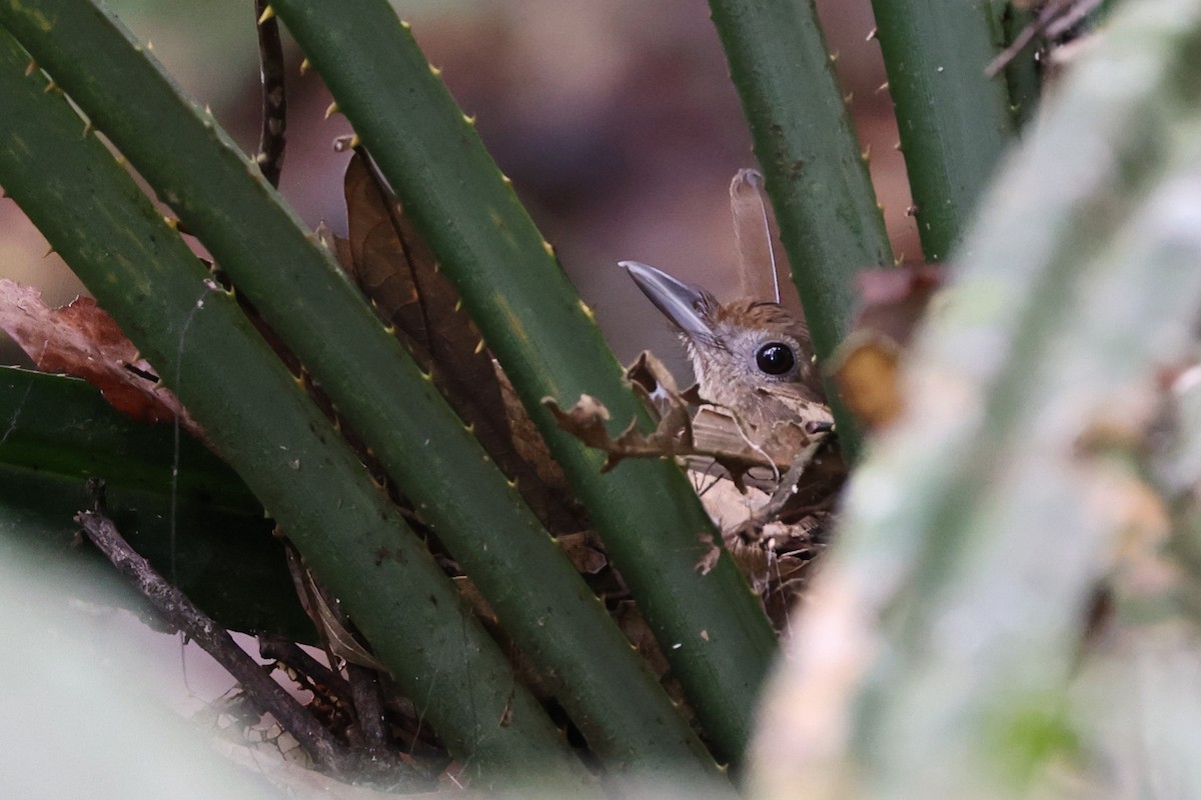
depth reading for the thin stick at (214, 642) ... 13 inches.
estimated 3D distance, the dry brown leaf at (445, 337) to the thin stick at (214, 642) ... 3 inches.
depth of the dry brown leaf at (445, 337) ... 14 inches.
